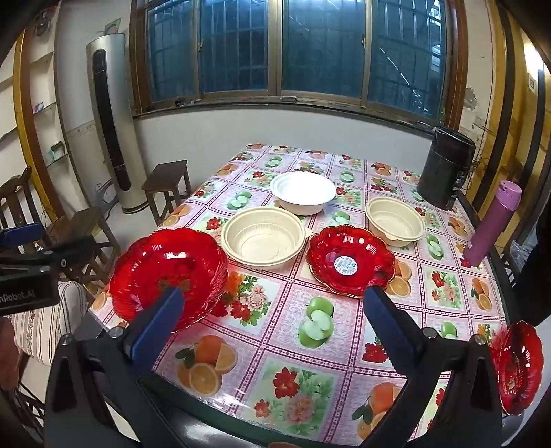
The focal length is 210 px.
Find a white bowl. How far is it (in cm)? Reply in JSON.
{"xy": [303, 191], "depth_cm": 50.5}
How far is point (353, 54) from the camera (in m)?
0.97
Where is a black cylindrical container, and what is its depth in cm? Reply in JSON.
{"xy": [444, 169], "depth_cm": 45.2}
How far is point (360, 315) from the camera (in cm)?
28.4
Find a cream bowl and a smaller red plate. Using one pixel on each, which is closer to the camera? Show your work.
Cream bowl: pixel (263, 236), depth ≈ 41.8 cm
Smaller red plate: pixel (350, 263), depth ≈ 35.9 cm
Depths: 35.9 < 41.8
Answer: smaller red plate
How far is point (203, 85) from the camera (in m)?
1.41
